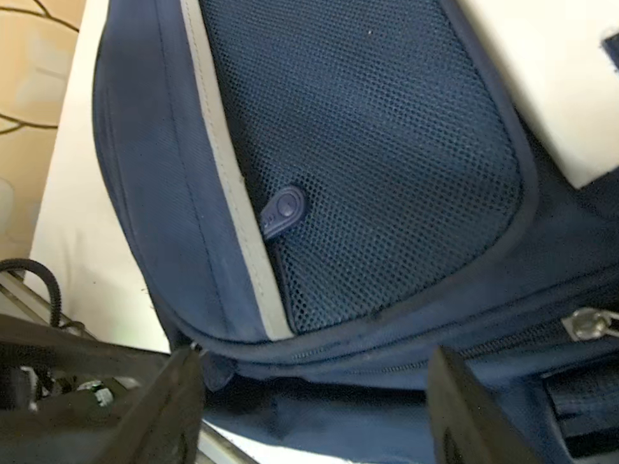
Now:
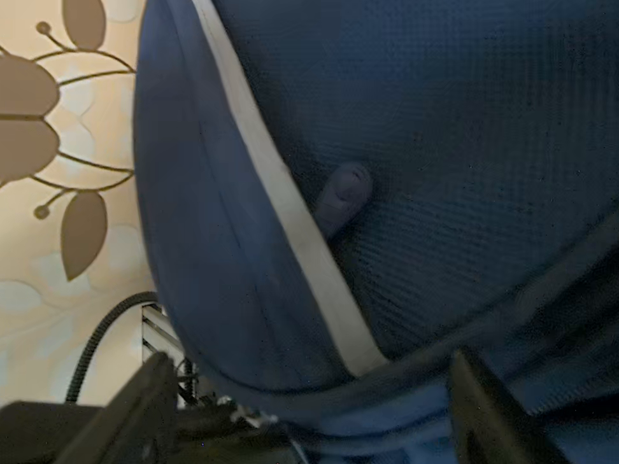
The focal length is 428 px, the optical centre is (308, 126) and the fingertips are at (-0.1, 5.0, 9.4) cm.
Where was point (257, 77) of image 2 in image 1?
[227, 83]
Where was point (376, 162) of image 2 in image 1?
[309, 193]
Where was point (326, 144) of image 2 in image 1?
[274, 164]
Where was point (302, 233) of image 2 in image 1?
[246, 229]
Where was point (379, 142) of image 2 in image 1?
[314, 178]
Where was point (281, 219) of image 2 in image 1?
[232, 213]
